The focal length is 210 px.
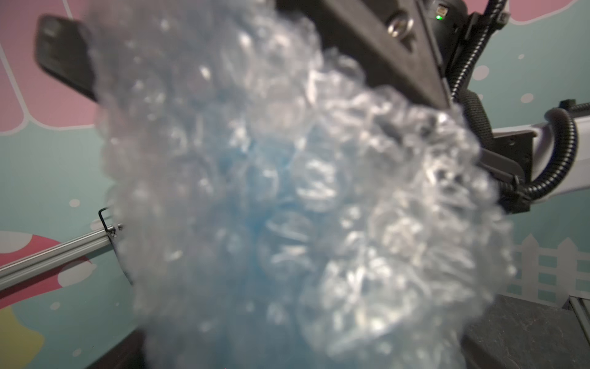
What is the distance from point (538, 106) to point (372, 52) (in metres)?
0.688

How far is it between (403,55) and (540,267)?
77.9 cm

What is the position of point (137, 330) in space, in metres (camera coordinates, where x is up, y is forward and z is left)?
(-0.050, 0.073, 0.057)

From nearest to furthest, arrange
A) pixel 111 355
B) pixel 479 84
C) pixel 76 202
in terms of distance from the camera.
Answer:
1. pixel 111 355
2. pixel 76 202
3. pixel 479 84

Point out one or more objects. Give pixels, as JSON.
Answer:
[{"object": "wine bottle", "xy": [252, 197]}]

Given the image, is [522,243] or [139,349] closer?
[139,349]

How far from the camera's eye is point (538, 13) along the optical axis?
0.431 metres

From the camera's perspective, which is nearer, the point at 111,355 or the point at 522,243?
the point at 111,355

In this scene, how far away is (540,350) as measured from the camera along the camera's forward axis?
1.393 ft

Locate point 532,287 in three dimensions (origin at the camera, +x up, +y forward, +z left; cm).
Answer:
(-26.4, 53.4, -61.0)

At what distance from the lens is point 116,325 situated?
1.440ft

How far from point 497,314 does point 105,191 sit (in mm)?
955

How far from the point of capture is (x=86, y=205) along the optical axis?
1.372 ft

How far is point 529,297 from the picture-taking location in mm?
539

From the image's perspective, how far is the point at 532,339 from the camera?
17.48 inches

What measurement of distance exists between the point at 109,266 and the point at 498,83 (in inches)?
37.80

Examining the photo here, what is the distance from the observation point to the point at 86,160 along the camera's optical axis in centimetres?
42.0

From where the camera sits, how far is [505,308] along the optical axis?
1.702 ft
